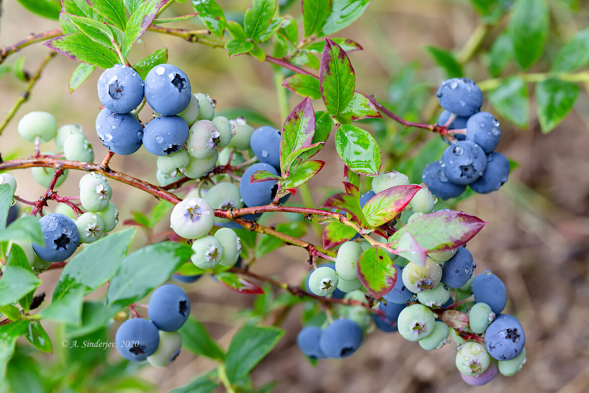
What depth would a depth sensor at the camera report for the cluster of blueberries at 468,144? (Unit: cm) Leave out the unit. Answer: 23.1
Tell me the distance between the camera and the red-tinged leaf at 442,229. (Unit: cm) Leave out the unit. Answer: 17.9
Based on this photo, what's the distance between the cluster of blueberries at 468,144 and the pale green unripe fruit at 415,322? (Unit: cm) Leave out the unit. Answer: 7.0
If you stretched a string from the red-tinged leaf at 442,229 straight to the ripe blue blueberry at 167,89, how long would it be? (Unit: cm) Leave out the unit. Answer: 9.0
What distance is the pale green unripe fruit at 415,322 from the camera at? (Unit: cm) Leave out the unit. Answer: 20.1
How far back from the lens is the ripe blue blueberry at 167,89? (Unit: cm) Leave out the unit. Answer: 18.8
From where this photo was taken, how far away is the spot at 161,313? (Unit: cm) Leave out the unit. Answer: 23.4
